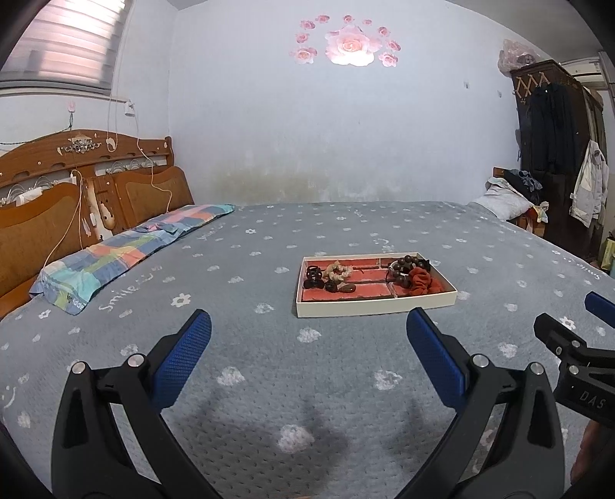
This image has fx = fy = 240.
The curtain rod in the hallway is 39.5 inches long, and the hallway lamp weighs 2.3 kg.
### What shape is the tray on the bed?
The tray is rectangular.

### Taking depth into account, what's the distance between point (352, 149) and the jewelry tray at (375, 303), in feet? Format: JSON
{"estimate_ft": 4.6}

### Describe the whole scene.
A shallow tray holding dark and reddish items sits on a large bed with a grey patterned cover. There is a wooden headboard on the left and clothes hanging on the right, with a pale wall behind. Black gripper fingers with blue pads reach in from the bottom of the view.

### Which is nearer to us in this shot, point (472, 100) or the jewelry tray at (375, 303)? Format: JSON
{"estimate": "jewelry tray at (375, 303)"}

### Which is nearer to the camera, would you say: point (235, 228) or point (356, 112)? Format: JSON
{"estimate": "point (235, 228)"}

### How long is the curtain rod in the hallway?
The curtain rod in the hallway is 39.5 inches long.

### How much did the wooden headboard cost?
I can't tell the headboard's price from the photo.

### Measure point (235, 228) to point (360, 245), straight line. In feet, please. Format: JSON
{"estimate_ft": 2.0}

